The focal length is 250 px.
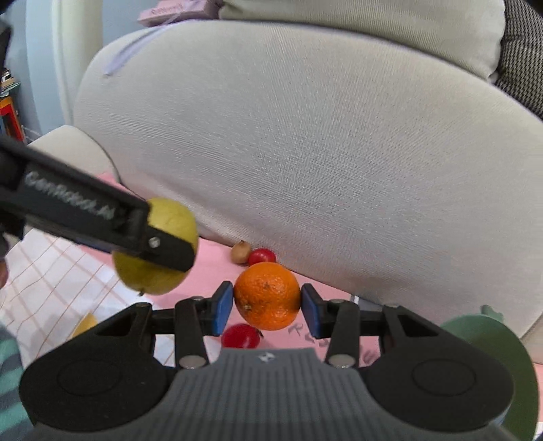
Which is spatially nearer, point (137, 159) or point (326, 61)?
point (326, 61)

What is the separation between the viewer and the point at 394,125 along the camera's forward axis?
0.210m

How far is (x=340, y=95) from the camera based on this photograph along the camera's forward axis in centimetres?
22.1

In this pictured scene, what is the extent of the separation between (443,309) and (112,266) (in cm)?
41.0

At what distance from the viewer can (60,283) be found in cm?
24.2

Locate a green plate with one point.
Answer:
[502,356]

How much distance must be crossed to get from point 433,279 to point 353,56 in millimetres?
254

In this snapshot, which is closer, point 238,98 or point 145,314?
point 145,314

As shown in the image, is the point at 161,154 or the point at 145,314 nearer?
the point at 145,314

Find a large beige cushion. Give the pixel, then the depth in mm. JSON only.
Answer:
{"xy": [322, 152], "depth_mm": 242}

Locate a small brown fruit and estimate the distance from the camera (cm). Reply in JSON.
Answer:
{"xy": [240, 251], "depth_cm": 30.7}

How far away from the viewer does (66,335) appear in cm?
19.3

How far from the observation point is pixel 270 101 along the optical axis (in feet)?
0.809

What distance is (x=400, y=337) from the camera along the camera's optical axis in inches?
2.57

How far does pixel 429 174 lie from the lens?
0.209 metres

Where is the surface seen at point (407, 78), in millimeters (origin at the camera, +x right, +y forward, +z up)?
(136, 198, 154)

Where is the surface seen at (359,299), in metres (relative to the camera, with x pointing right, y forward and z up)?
(0.104, 0.284, -0.083)

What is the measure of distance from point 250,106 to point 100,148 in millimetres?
348

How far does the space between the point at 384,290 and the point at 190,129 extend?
11.92 inches

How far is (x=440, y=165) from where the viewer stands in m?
0.202
